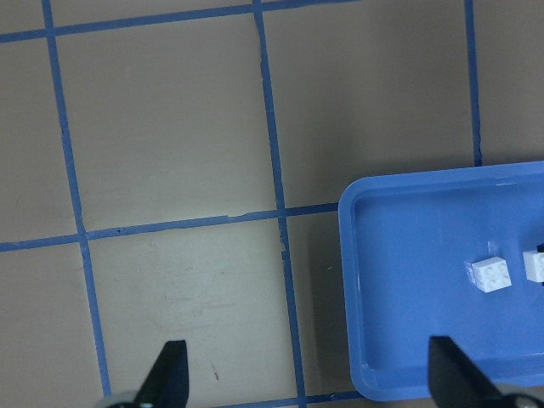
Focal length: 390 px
The tray at pixel x=414, y=229 is located 35.4 cm from the end effector's fingertips.
